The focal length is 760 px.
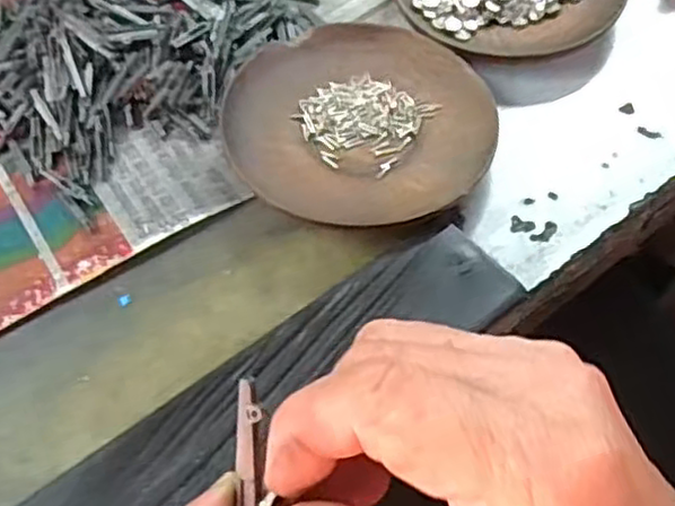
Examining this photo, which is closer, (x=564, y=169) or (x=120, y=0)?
(x=564, y=169)

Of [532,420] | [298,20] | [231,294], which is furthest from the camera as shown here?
[298,20]

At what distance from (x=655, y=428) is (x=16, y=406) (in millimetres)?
323

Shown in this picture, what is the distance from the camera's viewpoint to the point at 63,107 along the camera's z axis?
347mm

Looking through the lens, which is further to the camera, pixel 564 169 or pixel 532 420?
pixel 564 169

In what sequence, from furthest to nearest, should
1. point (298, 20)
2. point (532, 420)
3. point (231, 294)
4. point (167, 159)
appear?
1. point (298, 20)
2. point (167, 159)
3. point (231, 294)
4. point (532, 420)

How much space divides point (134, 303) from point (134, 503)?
0.265 ft

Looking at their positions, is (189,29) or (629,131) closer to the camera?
(629,131)

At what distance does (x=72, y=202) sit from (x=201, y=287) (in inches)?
2.78

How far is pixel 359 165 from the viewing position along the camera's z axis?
321 mm

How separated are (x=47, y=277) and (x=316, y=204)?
112 millimetres

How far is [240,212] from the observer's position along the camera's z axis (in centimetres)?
32.5

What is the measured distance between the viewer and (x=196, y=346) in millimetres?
294

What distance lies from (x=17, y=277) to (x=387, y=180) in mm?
154

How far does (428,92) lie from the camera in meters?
0.341

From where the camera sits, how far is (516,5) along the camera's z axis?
365mm

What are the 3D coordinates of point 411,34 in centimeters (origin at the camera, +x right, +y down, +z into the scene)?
(3.5, -10.3, 35.6)

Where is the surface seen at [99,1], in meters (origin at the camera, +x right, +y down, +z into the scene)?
(-0.117, -0.124, 0.381)

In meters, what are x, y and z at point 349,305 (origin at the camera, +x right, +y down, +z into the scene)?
(0.005, 0.020, 0.284)

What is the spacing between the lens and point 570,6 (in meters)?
0.365

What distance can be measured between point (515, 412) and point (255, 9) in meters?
0.286

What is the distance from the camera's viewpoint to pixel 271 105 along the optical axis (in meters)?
0.335

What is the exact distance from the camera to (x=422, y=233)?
300 millimetres
